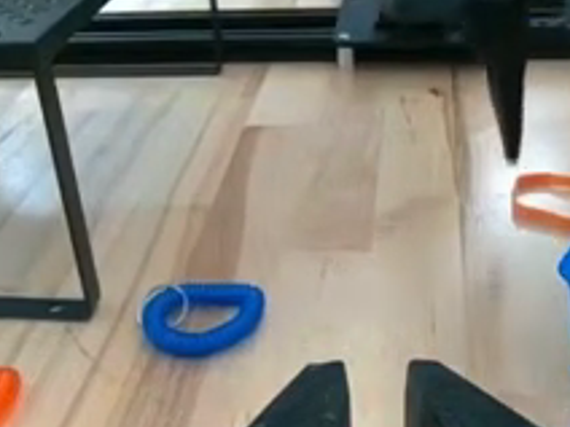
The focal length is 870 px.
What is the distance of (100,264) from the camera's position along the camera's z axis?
45.7 centimetres

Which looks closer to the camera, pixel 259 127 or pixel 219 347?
pixel 219 347

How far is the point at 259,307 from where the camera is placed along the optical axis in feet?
1.32

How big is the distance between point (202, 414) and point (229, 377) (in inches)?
0.96

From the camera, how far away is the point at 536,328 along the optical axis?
384 millimetres

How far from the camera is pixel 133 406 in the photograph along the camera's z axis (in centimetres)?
35.9

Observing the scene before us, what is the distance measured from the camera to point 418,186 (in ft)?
1.66

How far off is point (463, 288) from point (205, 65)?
34.2cm

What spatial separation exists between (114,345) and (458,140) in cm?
26.5

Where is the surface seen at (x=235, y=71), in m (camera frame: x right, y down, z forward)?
(-0.038, -0.110, 0.685)

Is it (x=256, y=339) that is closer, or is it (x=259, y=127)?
(x=256, y=339)

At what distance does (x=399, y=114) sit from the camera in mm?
593

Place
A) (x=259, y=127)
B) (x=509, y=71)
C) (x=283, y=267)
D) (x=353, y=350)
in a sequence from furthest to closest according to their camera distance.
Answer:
(x=259, y=127) > (x=283, y=267) > (x=509, y=71) > (x=353, y=350)

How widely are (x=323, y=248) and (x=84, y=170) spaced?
0.598 feet

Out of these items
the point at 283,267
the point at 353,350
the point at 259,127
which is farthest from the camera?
the point at 259,127

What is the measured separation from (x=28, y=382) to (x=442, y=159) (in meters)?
0.28

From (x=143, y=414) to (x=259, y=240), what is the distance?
0.451 ft

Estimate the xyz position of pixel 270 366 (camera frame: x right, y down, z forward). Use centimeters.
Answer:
(-0.6, 6.7, 37.5)

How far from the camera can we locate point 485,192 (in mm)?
493

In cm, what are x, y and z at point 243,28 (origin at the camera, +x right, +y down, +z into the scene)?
(-3.4, -15.0, 71.7)

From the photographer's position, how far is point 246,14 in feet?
2.41

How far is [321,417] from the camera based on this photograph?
0.284 feet

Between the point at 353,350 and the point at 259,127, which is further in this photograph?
the point at 259,127
